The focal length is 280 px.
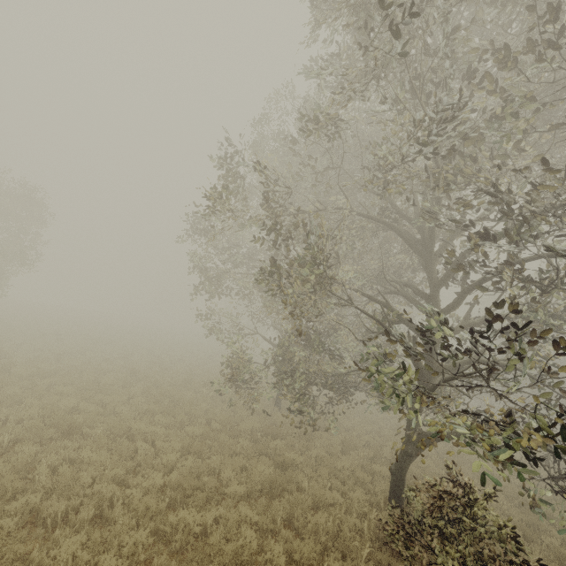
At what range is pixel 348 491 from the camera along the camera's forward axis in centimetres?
930

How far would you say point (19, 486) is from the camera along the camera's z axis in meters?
5.71

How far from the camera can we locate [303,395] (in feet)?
34.6

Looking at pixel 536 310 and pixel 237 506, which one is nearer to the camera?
pixel 536 310

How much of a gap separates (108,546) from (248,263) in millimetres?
13141

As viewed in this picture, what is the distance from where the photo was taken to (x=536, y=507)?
253 inches

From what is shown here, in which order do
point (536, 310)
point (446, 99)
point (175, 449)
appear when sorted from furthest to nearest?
point (175, 449)
point (536, 310)
point (446, 99)

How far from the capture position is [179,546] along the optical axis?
567 cm

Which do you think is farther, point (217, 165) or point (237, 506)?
point (217, 165)

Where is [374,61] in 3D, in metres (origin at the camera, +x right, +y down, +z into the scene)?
(1.41, -3.42, 4.37)

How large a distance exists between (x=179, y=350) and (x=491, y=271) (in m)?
28.4

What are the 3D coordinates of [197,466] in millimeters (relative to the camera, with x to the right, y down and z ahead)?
(-2504, 5385, 8305)

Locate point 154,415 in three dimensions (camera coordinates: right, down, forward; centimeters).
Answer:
(-519, 533, 1141)

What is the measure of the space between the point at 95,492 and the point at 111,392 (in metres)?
7.60

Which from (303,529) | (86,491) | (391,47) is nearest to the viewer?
(391,47)

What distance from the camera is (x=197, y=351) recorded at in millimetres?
31688

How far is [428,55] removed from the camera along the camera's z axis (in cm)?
613

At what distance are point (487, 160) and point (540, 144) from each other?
102 inches

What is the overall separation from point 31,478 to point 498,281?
1127 cm

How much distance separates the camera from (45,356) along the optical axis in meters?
15.1

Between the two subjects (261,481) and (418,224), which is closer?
(418,224)

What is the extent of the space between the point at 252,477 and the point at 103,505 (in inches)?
144

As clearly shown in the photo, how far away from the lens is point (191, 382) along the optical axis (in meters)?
18.0
